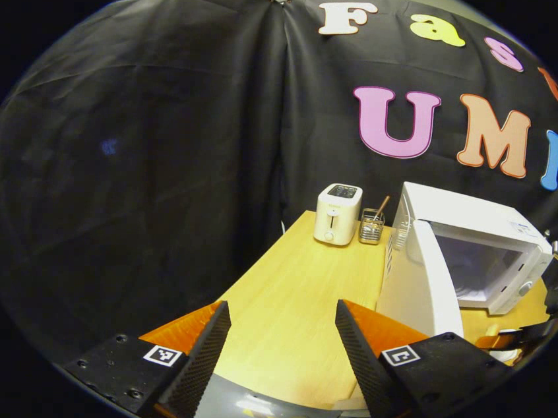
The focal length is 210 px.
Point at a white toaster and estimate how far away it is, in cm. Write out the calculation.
Location: (338, 213)
Edges: (316, 210), (357, 218)
Size in pixels = √((357 − 316)² + (218 − 210)²) = 42 px
True size ≈ 12.6 cm
Distance = focal length × true size ÷ size in pixels = 210 × 12.6 ÷ 42 = 63.0 cm
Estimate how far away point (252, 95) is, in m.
0.629
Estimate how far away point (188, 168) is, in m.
0.477
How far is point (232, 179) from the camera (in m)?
0.618
